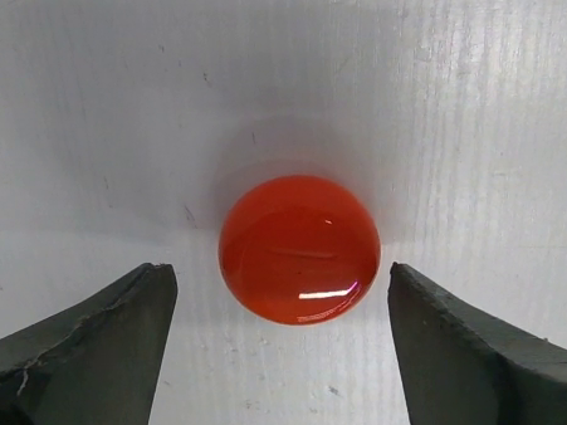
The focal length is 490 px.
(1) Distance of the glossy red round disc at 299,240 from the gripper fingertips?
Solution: 0.015 metres
